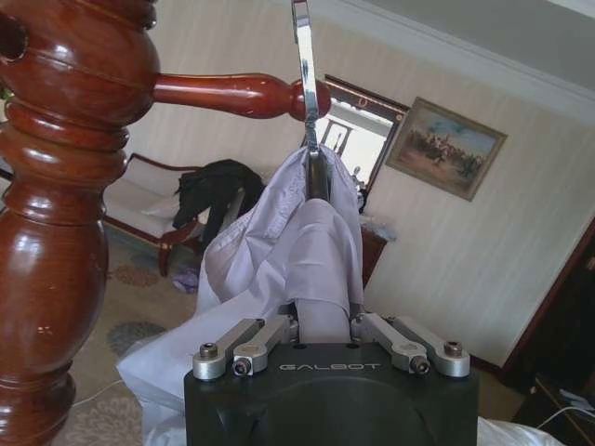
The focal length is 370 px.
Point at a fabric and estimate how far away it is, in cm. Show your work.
Position in the image: (211, 186)
Edges: (174, 226), (246, 166)
Span in the image = √((246 − 174)² + (226 − 166)²) = 94 px
Real span ≈ 69.4 cm
Depth = focal length × real span / span in the image = 370 × 69.4 / 94 = 273.2 cm
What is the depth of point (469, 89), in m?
2.994
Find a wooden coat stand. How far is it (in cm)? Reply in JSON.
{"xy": [79, 60], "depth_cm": 19.2}
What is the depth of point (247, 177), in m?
2.700
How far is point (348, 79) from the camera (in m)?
3.086
